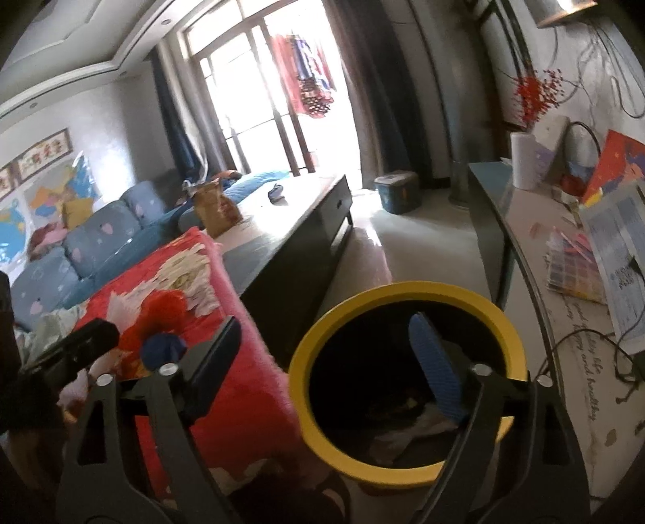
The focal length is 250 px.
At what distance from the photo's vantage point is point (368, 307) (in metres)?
0.332

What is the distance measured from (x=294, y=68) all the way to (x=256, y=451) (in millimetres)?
2940

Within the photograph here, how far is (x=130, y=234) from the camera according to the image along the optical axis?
2.119 metres

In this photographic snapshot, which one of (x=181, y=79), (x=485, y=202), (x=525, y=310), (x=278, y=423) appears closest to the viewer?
(x=278, y=423)

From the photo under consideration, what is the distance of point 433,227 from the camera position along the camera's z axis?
54.86 inches

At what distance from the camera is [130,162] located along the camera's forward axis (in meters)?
2.336

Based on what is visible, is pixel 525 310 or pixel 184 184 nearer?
pixel 525 310

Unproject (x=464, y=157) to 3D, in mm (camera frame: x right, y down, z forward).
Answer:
(909, -635, 1325)

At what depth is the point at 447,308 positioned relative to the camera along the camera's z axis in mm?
297

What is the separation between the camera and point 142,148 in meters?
2.465

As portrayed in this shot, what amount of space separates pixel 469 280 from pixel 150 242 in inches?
91.83

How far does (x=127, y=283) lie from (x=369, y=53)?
1914 millimetres

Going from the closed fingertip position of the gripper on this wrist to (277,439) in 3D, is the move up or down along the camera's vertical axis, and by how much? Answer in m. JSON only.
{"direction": "down", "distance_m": 0.110}

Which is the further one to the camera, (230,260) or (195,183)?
(195,183)

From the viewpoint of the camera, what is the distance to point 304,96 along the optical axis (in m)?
2.435

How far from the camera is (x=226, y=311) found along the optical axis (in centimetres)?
30.6

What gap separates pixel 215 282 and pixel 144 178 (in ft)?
10.684

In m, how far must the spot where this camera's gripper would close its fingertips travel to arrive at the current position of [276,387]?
0.119

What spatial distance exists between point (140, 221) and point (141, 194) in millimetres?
357

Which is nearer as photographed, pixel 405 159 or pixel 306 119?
pixel 405 159

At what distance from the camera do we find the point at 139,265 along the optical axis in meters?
0.643

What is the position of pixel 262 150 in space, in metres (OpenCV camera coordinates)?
(-0.670, -1.166, 2.524)

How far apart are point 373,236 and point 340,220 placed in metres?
0.260

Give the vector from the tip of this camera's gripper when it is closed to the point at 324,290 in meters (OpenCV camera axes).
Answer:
(0.006, 0.123, 1.025)

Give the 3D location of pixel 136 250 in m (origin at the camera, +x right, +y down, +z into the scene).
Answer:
(-1.603, -0.051, 1.696)

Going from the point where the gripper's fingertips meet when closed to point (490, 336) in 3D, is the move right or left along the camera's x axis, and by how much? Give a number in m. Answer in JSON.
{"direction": "right", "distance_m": 0.197}

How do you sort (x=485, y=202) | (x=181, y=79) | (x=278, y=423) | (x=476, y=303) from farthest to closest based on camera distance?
(x=181, y=79) → (x=485, y=202) → (x=476, y=303) → (x=278, y=423)
